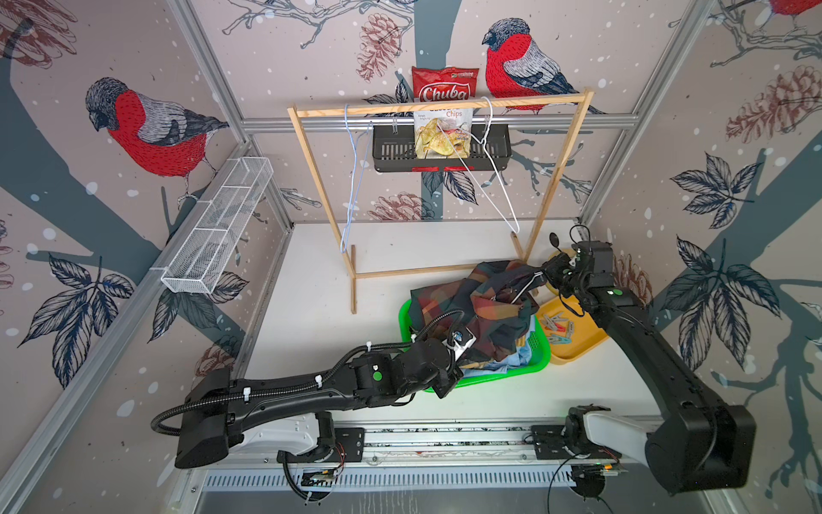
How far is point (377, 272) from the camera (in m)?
1.073
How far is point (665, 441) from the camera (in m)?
0.420
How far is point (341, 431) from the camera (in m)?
0.763
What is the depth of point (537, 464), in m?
0.730
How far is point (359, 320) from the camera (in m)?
0.981
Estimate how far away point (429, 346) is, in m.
0.540
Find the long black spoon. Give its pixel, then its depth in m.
(553, 238), 1.073 m
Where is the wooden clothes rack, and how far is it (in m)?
(520, 262), 0.966 m
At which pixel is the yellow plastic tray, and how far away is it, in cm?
(570, 334), 92.4 cm
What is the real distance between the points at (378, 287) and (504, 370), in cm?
48.4
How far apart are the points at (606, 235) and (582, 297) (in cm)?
67.1
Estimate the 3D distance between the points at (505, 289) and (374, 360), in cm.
41.5
